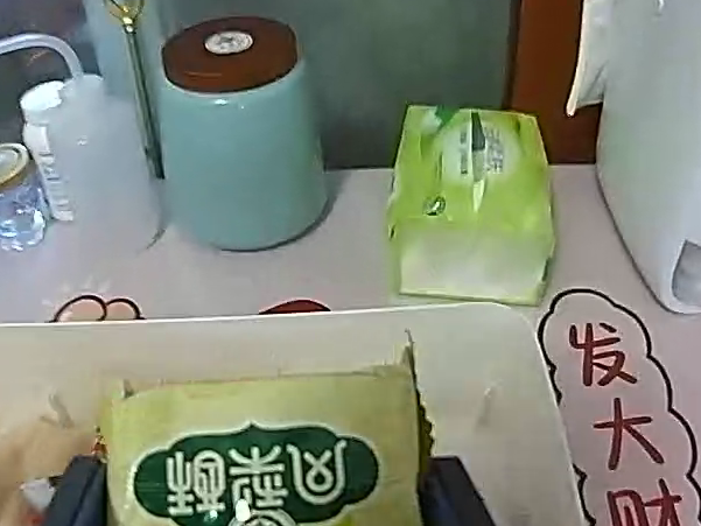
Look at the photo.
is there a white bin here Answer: Yes.
